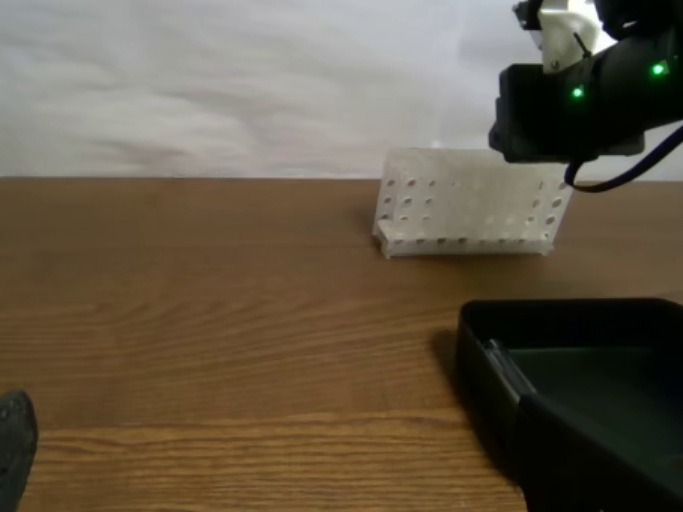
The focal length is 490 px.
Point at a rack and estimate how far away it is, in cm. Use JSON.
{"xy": [470, 204], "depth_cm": 46.8}
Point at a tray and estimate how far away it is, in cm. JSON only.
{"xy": [613, 392], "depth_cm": 33.6}
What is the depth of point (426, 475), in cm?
27.8
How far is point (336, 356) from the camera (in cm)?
35.8
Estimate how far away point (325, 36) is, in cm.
55.6
